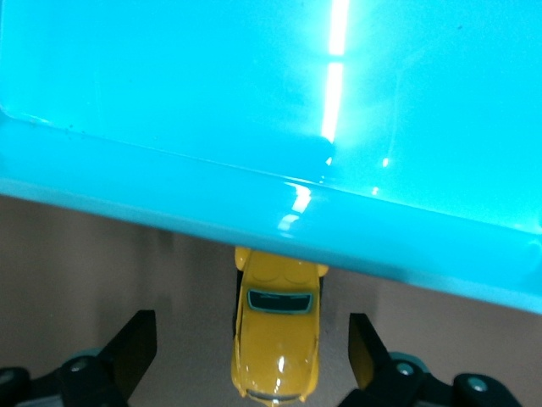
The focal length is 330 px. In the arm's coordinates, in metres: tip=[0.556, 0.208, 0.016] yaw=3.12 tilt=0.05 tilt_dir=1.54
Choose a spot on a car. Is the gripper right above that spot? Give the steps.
Car: pixel (279, 287)
Going straight down, the gripper lands at: (253, 331)
Offset right in the picture ≈ 0.013 m
Offset up in the picture ≈ 0.025 m
Picture right, in the arm's axes = (cos(yaw), sin(yaw)) = (cos(3.12), sin(3.12)) = (-1.000, 0.022)
Picture up, in the arm's axes = (-sin(yaw), cos(yaw)) = (-0.022, -1.000)
Move = offset right * picture right + offset up * picture up = 0.013 * (-1.000, 0.022) + 0.025 * (-0.022, -1.000) = (-0.014, -0.025) m
Goal = tip + move = (0.556, 0.208) + (-0.014, -0.025) = (0.542, 0.183) m
Distance to move = sqrt((-0.014)^2 + (-0.025)^2) = 0.029 m
Lined up (within 0.02 m)? 0.029 >= 0.02, so no
